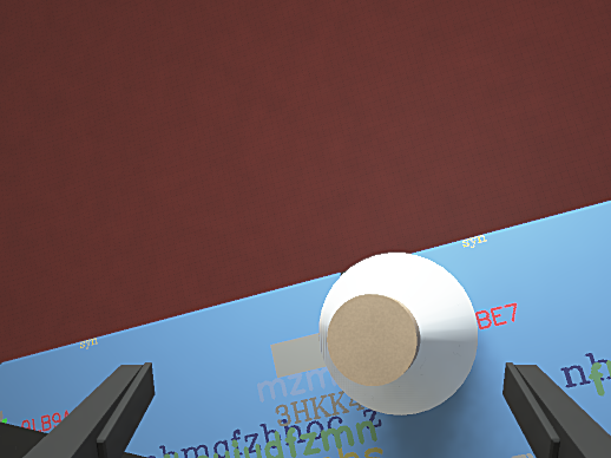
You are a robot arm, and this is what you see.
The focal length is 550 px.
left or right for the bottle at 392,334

right

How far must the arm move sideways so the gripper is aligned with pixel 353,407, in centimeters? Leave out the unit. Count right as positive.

+1.6

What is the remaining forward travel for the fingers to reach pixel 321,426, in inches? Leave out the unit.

7.4

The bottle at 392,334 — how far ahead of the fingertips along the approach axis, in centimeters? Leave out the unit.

2.0

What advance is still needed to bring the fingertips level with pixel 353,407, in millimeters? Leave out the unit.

189

